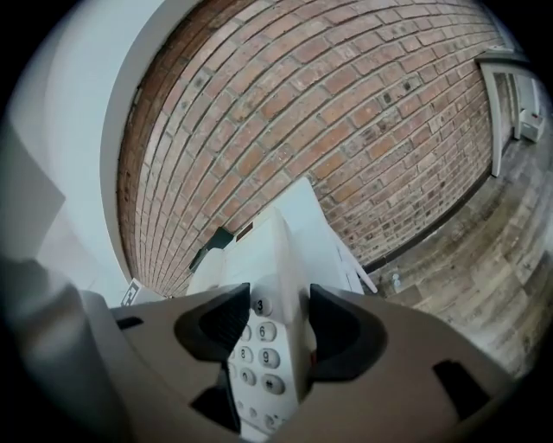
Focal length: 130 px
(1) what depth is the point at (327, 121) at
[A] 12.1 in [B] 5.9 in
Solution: A
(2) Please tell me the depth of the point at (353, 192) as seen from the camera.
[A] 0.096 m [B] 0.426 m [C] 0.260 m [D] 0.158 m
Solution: B
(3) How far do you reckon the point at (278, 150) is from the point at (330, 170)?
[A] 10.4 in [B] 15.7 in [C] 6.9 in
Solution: C
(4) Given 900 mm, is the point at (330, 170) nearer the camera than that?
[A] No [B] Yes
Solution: B
